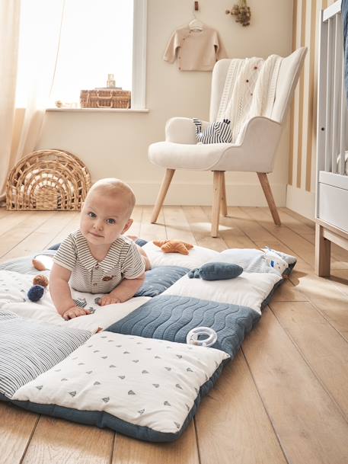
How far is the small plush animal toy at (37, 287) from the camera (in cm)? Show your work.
Opposite edges: (43, 275), (31, 302)
Real span ≈ 7.9 cm
Span in the image = √((43 - 31)² + (302 - 275)²) = 30 px
Focal length ≈ 560 px
Depth = focal length × real span / span in the image = 560 × 7.9 / 30 = 147.5 cm
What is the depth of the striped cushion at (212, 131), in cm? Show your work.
Opposite edges: (195, 131), (231, 131)
Real span ≈ 21.5 cm
Span in the image = 231 - 195 = 36 px
Depth = focal length × real span / span in the image = 560 × 21.5 / 36 = 334.4 cm
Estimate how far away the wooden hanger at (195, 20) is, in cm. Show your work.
Opposite edges: (196, 0), (196, 31)
Real span ≈ 21.7 cm
Span in the image = 31 - 0 = 31 px
Depth = focal length × real span / span in the image = 560 × 21.7 / 31 = 392.0 cm
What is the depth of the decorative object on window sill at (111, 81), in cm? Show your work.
Opposite edges: (111, 73), (110, 88)
Real span ≈ 10.8 cm
Span in the image = √((111 - 110)² + (88 - 73)²) = 15 px
Depth = focal length × real span / span in the image = 560 × 10.8 / 15 = 403.2 cm
